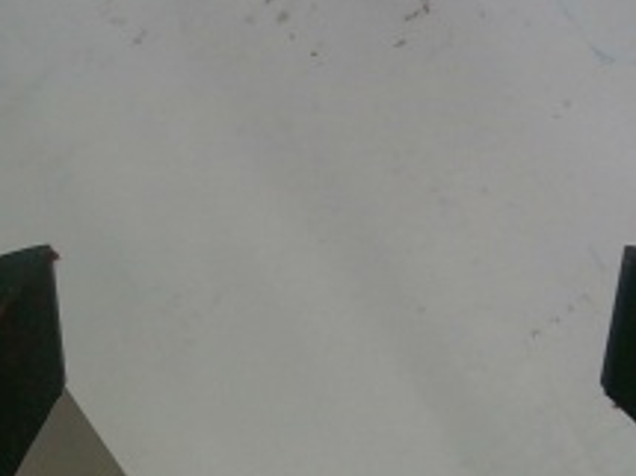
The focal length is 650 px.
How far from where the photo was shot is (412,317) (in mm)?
315

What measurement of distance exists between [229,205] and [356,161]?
2.52 inches

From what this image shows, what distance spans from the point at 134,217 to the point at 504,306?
18.3cm

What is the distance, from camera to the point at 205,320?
30.6 cm

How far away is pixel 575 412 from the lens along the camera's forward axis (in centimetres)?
32.4

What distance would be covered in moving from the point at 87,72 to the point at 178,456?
0.621ft

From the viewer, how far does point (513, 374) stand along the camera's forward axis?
32.0 cm

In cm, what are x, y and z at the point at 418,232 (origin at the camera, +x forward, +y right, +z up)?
(31.3, 4.8, 0.3)

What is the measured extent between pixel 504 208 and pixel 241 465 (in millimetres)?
178

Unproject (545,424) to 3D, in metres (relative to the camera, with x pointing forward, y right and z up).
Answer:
(0.323, 0.111, -0.091)

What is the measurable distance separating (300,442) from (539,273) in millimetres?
142

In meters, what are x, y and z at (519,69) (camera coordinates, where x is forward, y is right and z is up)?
(0.314, 0.095, 0.080)

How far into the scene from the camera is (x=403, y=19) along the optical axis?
1.009 ft

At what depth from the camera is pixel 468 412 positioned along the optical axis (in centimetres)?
31.9

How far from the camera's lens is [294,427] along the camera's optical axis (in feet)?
1.023

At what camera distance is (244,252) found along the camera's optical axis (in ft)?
1.004

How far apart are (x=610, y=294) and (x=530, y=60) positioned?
120 mm

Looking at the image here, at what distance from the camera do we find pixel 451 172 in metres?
0.313
